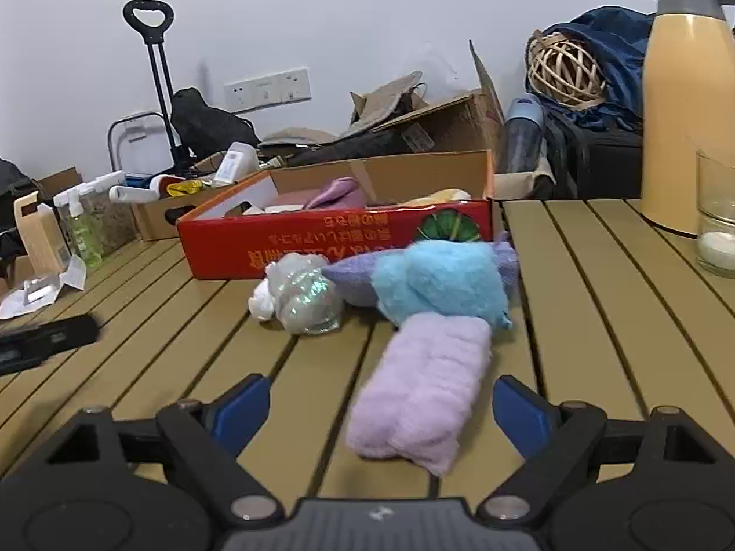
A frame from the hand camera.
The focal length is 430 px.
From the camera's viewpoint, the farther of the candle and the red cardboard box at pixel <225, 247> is the red cardboard box.
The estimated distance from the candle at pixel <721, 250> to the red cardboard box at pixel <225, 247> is 48.5 cm.
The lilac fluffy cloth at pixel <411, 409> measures 5.2 cm across.
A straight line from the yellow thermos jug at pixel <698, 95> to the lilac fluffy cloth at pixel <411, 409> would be 41.7 cm long.
